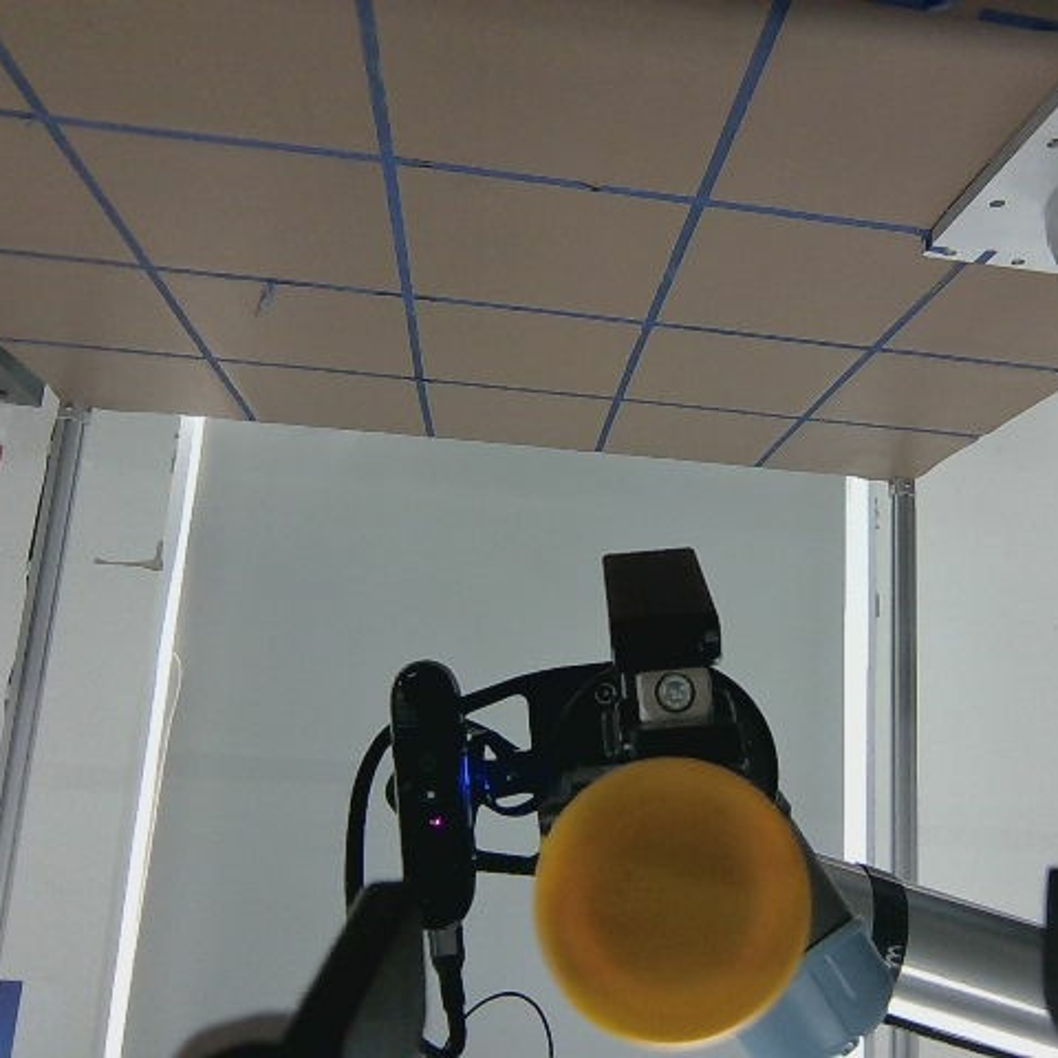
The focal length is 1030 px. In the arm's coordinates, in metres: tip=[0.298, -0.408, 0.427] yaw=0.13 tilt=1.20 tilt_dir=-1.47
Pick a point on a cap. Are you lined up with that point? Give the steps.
Cap: pixel (673, 902)
Spot straight below the gripper: above the image
Gap right in the image ≈ -0.008 m
Gap up in the image ≈ -0.001 m
Image right, in the arm's axes = (cos(yaw), sin(yaw)) = (cos(0.13), sin(0.13)) = (0.992, 0.130)
Image up, in the arm's axes = (-sin(yaw), cos(yaw)) = (-0.130, 0.992)
Move = gap right × image right + gap up × image up = -0.008 × (0.992, 0.130) + (-0.001) × (-0.130, 0.992) = (-0.008, -0.002) m
New position = tip + move = (0.298, -0.408) + (-0.008, -0.002) = (0.290, -0.410) m
Length of the move = √((-0.008)² + (-0.002)²) = 0.008 m
Lined up (within 0.02 m)? 0.008 < 0.02, so yes
